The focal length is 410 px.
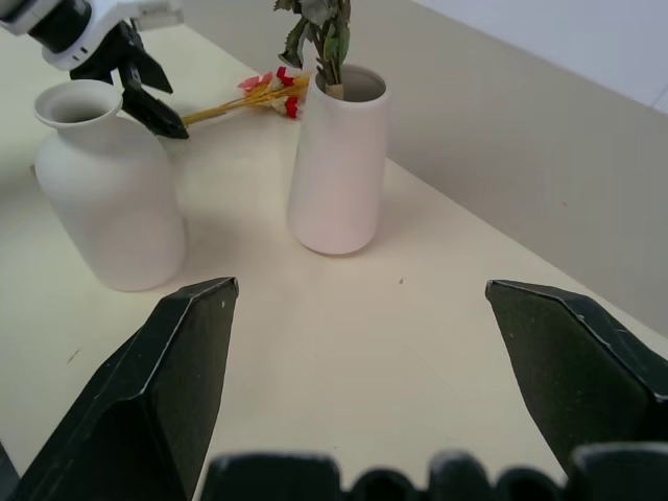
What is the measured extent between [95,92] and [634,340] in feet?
0.930

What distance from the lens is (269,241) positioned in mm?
362

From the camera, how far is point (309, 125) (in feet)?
0.922

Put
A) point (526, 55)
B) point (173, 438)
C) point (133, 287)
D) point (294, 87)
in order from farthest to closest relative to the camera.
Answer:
point (526, 55) > point (294, 87) > point (133, 287) > point (173, 438)

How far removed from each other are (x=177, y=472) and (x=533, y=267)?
38.2 centimetres

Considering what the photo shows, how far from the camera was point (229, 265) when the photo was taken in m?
0.340

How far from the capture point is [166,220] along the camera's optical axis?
289mm

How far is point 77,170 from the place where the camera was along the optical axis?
234mm

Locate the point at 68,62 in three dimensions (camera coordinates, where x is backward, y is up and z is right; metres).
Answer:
(-0.335, 0.155, -0.214)

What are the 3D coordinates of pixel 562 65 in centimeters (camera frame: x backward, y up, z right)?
(-61.1, 27.8, 35.0)

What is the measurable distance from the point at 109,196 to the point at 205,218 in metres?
0.125

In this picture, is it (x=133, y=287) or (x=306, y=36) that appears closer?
(x=306, y=36)

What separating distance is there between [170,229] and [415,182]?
258mm

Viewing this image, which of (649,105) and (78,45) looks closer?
(78,45)

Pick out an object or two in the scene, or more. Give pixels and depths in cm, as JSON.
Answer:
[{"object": "short vase", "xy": [103, 198], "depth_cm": 24.5}]

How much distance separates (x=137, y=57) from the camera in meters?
0.387

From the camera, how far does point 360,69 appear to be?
270mm

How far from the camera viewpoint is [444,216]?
1.345ft
